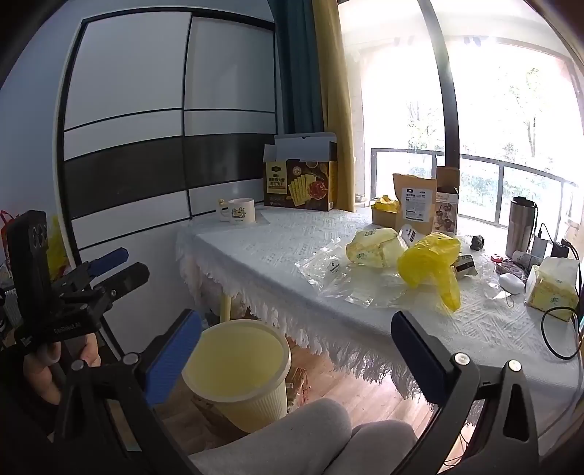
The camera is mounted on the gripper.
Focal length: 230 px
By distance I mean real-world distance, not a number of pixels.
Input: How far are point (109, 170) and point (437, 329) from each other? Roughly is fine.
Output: 1080 mm
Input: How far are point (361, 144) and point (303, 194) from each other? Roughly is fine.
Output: 1817 mm
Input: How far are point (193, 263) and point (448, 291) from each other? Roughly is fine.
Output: 906 mm
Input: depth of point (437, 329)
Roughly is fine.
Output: 243 mm
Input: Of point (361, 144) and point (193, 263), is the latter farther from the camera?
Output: No
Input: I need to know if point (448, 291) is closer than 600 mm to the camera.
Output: Yes
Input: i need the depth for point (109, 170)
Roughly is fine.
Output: 619 mm
